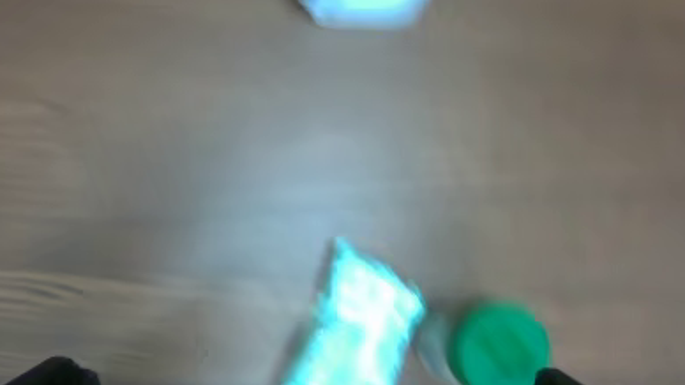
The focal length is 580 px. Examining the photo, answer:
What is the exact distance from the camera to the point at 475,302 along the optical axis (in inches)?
18.61

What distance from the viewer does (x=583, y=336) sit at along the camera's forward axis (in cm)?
49.2

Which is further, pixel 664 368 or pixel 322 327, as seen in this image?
pixel 664 368

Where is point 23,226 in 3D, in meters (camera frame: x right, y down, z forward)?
(-0.228, 0.025, 0.396)

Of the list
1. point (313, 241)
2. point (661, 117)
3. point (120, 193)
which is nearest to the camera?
point (120, 193)

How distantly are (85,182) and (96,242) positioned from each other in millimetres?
45

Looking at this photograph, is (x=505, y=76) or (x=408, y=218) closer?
(x=408, y=218)

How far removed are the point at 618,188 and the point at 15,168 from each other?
49.5 cm

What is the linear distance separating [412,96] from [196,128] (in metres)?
0.179

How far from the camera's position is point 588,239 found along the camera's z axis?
506mm

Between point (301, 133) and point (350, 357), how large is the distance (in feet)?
0.574

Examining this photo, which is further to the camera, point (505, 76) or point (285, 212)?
point (505, 76)

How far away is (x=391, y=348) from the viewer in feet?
1.392

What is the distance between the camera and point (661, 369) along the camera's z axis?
19.94 inches

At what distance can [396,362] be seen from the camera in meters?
0.424

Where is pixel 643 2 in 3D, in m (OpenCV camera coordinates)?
(0.283, -0.179, 0.553)

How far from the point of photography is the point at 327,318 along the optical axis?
0.419m

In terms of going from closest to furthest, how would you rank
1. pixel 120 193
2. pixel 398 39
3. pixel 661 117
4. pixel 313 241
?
pixel 120 193 → pixel 313 241 → pixel 398 39 → pixel 661 117

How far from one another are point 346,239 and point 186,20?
0.701 ft

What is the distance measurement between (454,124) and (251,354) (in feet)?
0.815

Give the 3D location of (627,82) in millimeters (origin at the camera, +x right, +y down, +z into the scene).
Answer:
(260, -101, 537)

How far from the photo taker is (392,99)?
1.567 feet

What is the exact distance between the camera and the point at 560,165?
50.8 cm
